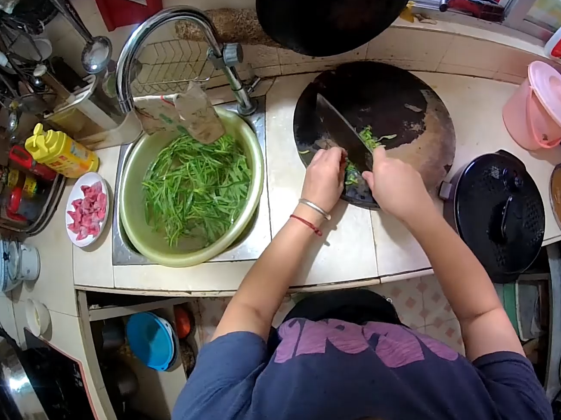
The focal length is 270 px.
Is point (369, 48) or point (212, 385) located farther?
point (369, 48)

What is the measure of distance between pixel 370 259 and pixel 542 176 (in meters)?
0.68

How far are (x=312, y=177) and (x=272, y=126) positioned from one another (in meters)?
0.20

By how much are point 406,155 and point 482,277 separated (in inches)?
11.03

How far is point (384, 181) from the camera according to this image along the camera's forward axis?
0.33 m

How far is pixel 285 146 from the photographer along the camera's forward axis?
53.1 centimetres

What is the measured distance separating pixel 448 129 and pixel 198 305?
139.0 centimetres

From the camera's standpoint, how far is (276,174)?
1.728 ft

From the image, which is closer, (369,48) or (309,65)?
(369,48)

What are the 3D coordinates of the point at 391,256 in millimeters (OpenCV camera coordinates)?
(208, 90, 465)

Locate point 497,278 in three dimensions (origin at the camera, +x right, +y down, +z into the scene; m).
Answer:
(0.432, 0.144, 0.386)

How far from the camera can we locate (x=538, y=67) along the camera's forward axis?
30.7cm

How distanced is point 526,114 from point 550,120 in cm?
6.8

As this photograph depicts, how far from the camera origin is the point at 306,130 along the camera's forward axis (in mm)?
506

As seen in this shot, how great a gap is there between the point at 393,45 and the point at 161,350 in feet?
4.58

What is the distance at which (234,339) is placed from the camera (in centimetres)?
29.7

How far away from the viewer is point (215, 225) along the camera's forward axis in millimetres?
579

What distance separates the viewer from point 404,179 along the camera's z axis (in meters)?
0.32

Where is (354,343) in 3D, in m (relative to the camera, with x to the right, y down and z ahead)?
(0.072, 0.138, 0.238)

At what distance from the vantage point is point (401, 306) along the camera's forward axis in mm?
1235

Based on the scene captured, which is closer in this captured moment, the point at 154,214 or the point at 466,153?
the point at 466,153
